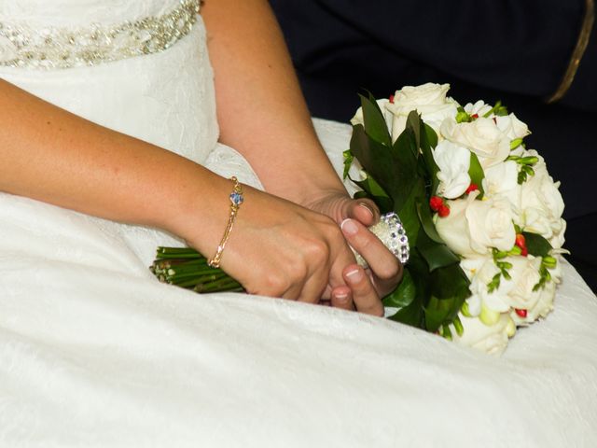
The bridal bouquet at (x=445, y=216) width? Answer: about 6.8 inches
Give me the range from the camera to the green leaf at (x=406, y=165). Answer: about 39.4 inches
What's the span of the bridal bouquet at (x=445, y=216) along its longest direction? Answer: about 11.2 inches
How long is the white rose at (x=542, y=203), as best you can tell? Answer: about 2.5 inches
Need to know how long the gold bracelet at (x=230, y=221) is before moving on. Answer: about 2.4 inches
